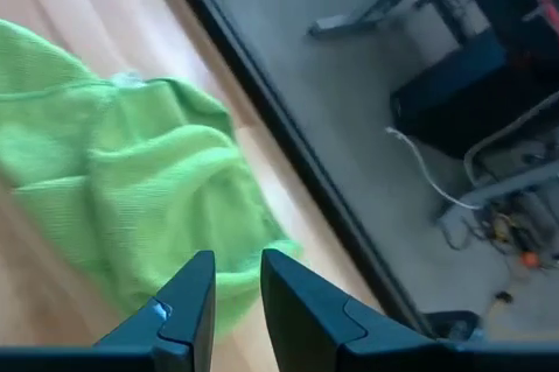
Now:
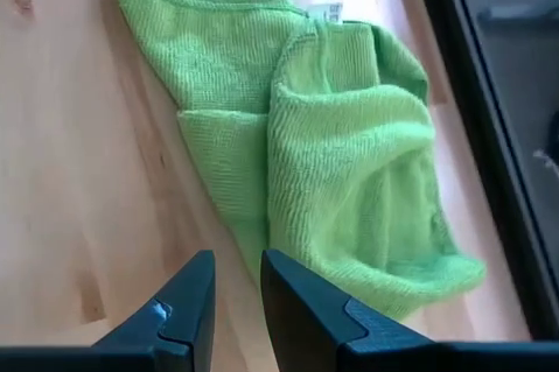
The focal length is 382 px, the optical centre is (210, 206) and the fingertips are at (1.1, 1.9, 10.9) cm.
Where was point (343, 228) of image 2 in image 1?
[178, 247]
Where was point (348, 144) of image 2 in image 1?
[160, 181]
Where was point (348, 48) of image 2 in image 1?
[150, 104]
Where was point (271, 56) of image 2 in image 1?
[85, 125]
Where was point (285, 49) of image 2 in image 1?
[94, 118]
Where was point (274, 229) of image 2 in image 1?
[114, 265]
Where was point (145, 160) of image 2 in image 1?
out of view
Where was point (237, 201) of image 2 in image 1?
[79, 251]
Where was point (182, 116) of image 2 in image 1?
[15, 193]
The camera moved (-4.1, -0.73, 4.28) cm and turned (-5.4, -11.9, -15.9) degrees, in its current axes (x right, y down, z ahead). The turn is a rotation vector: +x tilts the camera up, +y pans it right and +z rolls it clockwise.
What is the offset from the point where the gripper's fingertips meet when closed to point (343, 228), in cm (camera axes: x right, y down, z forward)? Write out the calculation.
Match in image 1: (178, 247)
Lens distortion: small
With the camera's turn undone = (178, 247) rotated by (5.4, 11.9, 15.9) degrees = (252, 212)
Parallax in x = 252 - 343 = -91 px
Pixels from centre = 252 - 210 = 42 px
Depth = (focal length · move right - pixels from centre · move ahead) / parallax = (382 · (-4.1) - 42 · 4.28) / (-91) = (-1566.2 - 179.76) / (-91) = -1745.96 / (-91) = 19.2 cm
Right of the camera = (x - centre x) · depth / focal length = (343 - 210) · 19.2 / 382 = 6.7 cm
Down from the camera = (y - centre y) · depth / focal length = (228 - 206) · 19.2 / 382 = 1.1 cm
Offset = (right, down, depth) - fingertips = (6.7, 1.1, 19.2) - (1.1, 1.9, 10.9) = (5.6, -0.8, 8.3) cm
Between the fingers? no
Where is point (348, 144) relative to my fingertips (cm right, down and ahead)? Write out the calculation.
Match in image 1: (160, 181)
Lens distortion: small
With the camera's turn undone = (160, 181) rotated by (5.4, 11.9, 15.9) degrees = (252, 143)
Parallax in x = 252 - 348 = -96 px
Pixels from centre = 252 - 210 = 42 px
Depth = (focal length · move right - pixels from centre · move ahead) / parallax = (382 · (-4.1) - 42 · 4.28) / (-96) = (-1566.2 - 179.76) / (-96) = -1745.96 / (-96) = 18.2 cm
Right of the camera = (x - centre x) · depth / focal length = (348 - 210) · 18.2 / 382 = 6.6 cm
Down from the camera = (y - centre y) · depth / focal length = (144 - 206) · 18.2 / 382 = -3.0 cm
Offset = (right, down, depth) - fingertips = (6.6, -3.0, 18.2) - (1.1, 1.9, 10.9) = (5.5, -4.9, 7.3) cm
Between the fingers? no
